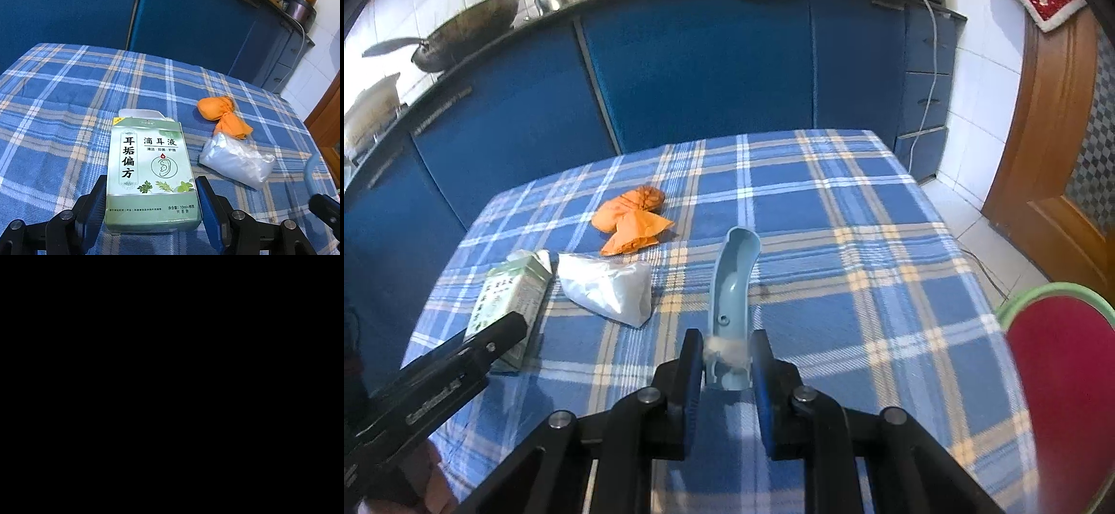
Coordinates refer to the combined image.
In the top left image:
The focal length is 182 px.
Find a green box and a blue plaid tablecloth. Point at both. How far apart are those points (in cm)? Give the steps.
Green box: pixel (151, 175), depth ~ 11.2 cm
Blue plaid tablecloth: pixel (41, 136), depth ~ 14.5 cm
Difference across the image ~ 10.5 cm
Depth difference = 14.5 - 11.2 = 3.3 cm
Total distance = sqrt(difference across the image**2 + depth difference**2) = sqrt(10.5**2 + 3.3**2) = 11.0 cm
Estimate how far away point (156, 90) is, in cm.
23.3
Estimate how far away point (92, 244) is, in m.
0.07
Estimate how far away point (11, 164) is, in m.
0.12
